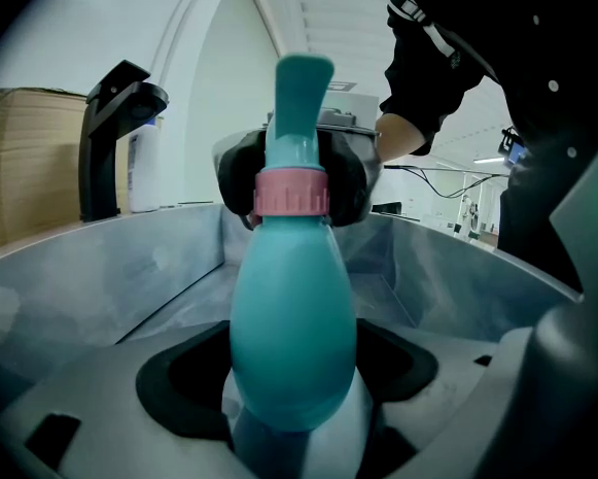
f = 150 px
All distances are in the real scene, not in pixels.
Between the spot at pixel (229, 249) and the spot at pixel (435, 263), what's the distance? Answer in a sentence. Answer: That's roughly 352 millimeters.
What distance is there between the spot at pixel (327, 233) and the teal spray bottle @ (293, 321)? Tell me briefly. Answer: Around 37 millimeters.
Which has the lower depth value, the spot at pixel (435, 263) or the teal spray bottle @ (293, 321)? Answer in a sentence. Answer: Pretty sure it's the teal spray bottle @ (293, 321).
